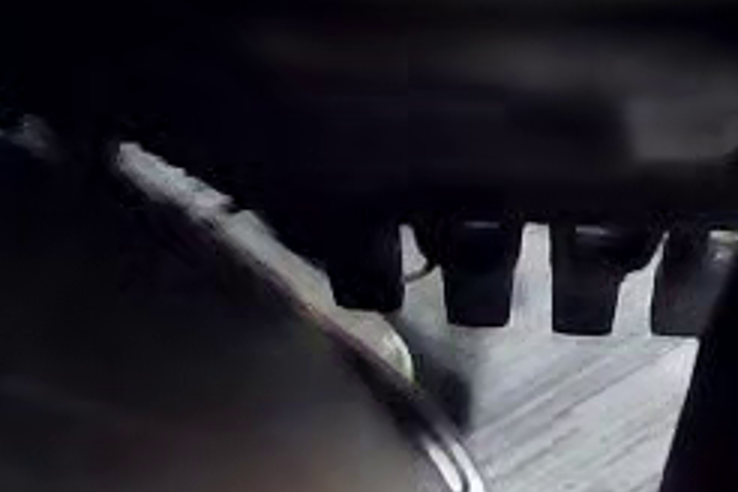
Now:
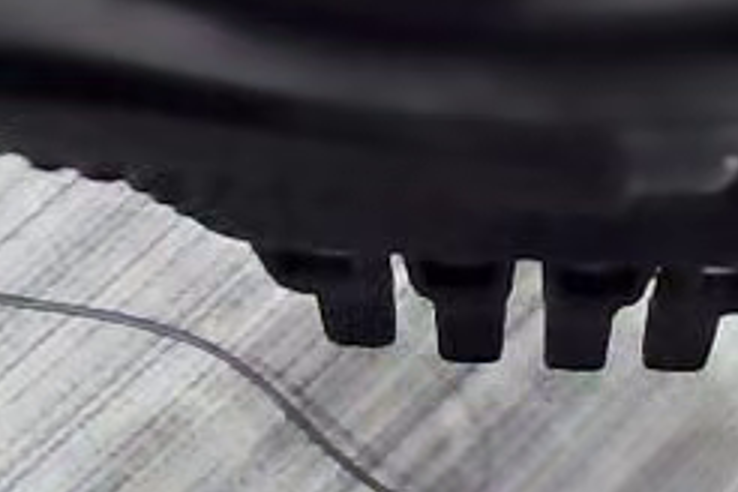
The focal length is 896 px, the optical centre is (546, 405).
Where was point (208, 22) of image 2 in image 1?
moved
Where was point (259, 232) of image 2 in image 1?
on the gripper
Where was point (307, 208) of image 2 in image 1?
on the gripper
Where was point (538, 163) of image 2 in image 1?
on the gripper
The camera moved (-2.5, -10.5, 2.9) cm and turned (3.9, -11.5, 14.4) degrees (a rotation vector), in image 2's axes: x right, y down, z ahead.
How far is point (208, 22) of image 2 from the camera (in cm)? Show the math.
In image 1: it moved, so can't triangulate
Depth ≈ 5.1 cm
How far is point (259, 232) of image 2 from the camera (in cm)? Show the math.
In image 1: it moves with the camera, so can't triangulate
Depth ≈ 8.4 cm
